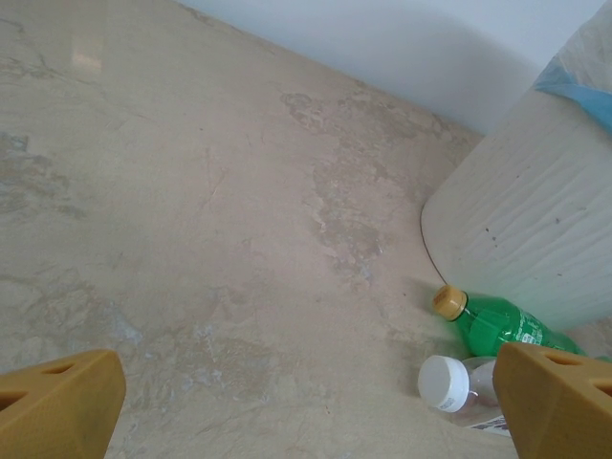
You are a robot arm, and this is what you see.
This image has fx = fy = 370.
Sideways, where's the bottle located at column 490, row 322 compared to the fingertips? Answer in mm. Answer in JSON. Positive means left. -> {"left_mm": -171}
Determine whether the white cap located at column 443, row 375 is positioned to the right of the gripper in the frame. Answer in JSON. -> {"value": true}
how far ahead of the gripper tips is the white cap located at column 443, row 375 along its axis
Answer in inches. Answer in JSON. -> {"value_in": 5.3}
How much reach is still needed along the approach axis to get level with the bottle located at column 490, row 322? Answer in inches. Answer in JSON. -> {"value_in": 7.9}
